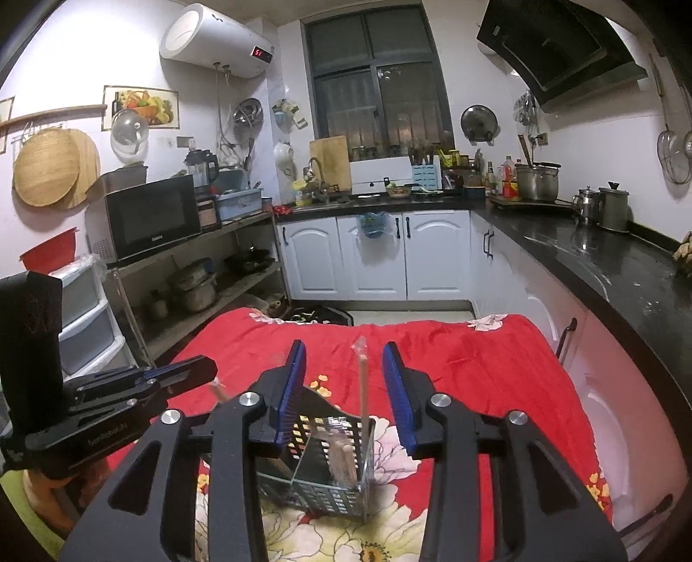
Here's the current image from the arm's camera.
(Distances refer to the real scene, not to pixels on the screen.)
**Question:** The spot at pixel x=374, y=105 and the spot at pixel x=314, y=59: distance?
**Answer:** 0.79 m

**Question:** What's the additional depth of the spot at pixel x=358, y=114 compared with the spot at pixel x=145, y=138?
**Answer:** 1.00 m

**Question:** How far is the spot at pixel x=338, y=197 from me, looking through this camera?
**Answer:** 2.09 m

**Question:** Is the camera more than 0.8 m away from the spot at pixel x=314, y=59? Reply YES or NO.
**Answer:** YES

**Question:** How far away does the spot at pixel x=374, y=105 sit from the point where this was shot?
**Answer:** 1.89 m

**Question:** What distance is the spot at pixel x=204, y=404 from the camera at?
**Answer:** 0.39 m

